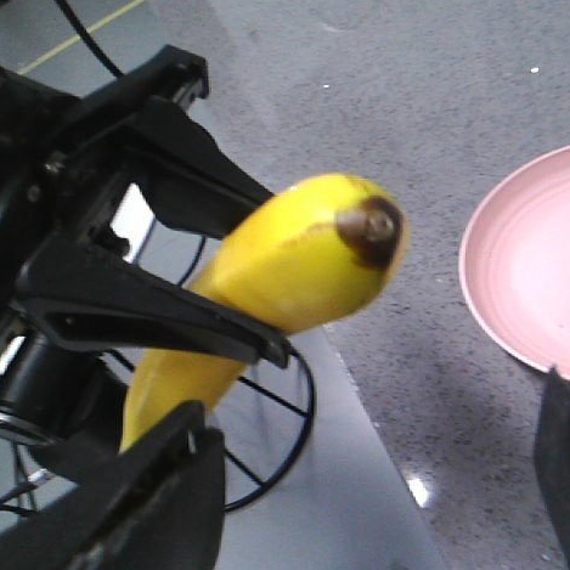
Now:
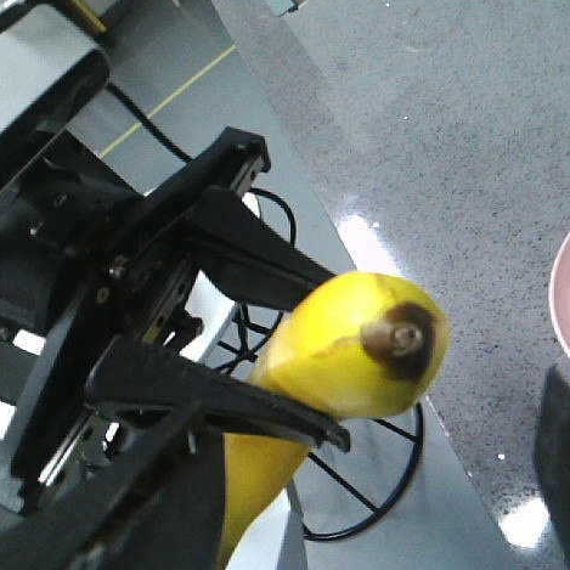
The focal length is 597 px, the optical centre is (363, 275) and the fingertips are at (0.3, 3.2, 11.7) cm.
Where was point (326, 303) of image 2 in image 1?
[296, 199]
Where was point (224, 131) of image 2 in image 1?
[163, 49]
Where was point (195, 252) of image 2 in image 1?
[130, 165]
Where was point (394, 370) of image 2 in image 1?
[365, 257]
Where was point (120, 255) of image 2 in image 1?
[58, 151]
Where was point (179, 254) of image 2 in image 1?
[112, 166]
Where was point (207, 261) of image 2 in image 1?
[141, 177]
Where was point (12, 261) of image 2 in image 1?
out of view
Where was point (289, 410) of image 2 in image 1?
[234, 320]
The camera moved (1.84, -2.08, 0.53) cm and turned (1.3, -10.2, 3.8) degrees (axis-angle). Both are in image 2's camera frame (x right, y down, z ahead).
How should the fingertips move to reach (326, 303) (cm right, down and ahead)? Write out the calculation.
Same point in image 1: (296, 199)
Lens distortion: small
Corrected for the turn = (296, 199) rotated by (-1.3, 10.2, -3.8) degrees = (398, 214)
Parallax in y = 214 - 303 = -89 px
Pixels from centre = 214 - 275 = -61 px
Depth = (focal length · move down - pixels from centre · move ahead) / parallax = (597 · (-2.08) - (-61) · 0.53) / (-89) = (-1241.76 - (-32.33)) / (-89) = -1209.43 / (-89) = 13.6 cm
Right of the camera = (x - centre x) · depth / focal length = (326 - 363) · 13.6 / 597 = -0.8 cm
Down from the camera = (y - centre y) · depth / focal length = (303 - 275) · 13.6 / 597 = 0.6 cm
Offset = (right, down, depth) - fingertips = (-0.8, 0.6, 13.6) - (0.3, 3.2, 11.7) = (-1.1, -2.6, 1.9) cm
Would closing now pinch that exact spot? no
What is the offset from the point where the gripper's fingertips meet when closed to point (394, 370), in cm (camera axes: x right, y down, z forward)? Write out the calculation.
Same point in image 1: (365, 257)
Lens distortion: small
Corrected for the turn = (365, 257) rotated by (-1.3, 10.2, -3.8) degrees = (472, 267)
Parallax in y = 267 - 370 = -103 px
Pixels from centre = 267 - 275 = -8 px
Depth = (focal length · move down - pixels from centre · move ahead) / parallax = (597 · (-2.08) - (-8) · 0.53) / (-103) = (-1241.76 - (-4.24)) / (-103) = -1237.52 / (-103) = 12.0 cm
Right of the camera = (x - centre x) · depth / focal length = (394 - 363) · 12.0 / 597 = 0.6 cm
Down from the camera = (y - centre y) · depth / focal length = (370 - 275) · 12.0 / 597 = 1.9 cm
Offset = (right, down, depth) - fingertips = (0.6, 1.9, 12.0) - (0.3, 3.2, 11.7) = (0.3, -1.3, 0.3) cm
Would closing now pinch that exact spot? maybe
